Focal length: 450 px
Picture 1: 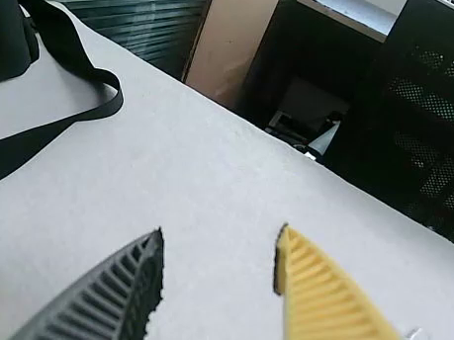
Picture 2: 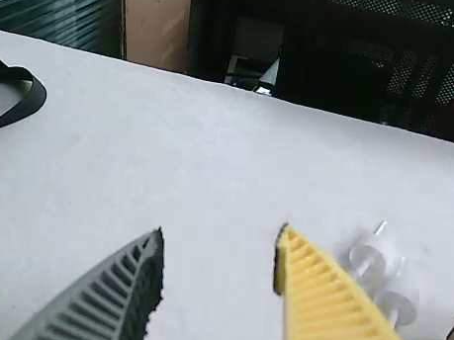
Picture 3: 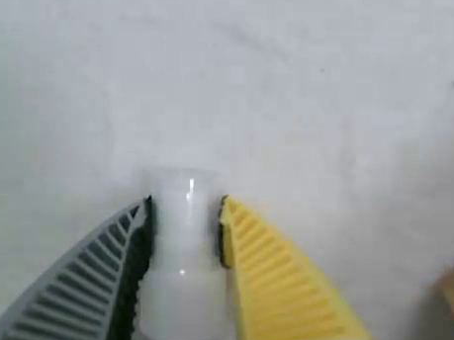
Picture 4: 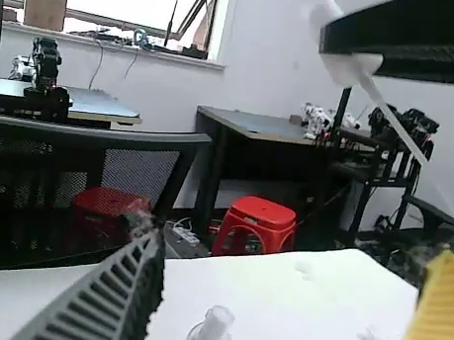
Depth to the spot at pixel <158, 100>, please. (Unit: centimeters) roughly 219.3cm
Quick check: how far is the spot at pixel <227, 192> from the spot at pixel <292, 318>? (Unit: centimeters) roughly 178.1cm
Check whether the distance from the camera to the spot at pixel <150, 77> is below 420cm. yes
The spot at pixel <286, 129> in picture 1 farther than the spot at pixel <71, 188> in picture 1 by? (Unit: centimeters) roughly 163.2cm
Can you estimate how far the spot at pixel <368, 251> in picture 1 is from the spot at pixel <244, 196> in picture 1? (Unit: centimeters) roughly 11.5cm
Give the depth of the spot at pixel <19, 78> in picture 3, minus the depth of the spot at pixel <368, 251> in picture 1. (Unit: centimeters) -25.3cm
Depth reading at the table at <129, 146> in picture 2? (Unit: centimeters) roughly 36.7cm
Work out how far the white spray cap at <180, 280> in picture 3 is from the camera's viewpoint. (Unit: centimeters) roughly 11.8cm
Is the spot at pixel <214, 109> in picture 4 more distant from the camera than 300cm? no
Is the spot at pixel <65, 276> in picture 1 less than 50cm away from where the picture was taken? yes
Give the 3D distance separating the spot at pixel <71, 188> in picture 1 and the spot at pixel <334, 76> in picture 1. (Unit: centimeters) roughly 162.0cm
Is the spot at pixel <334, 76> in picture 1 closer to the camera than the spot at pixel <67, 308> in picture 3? no
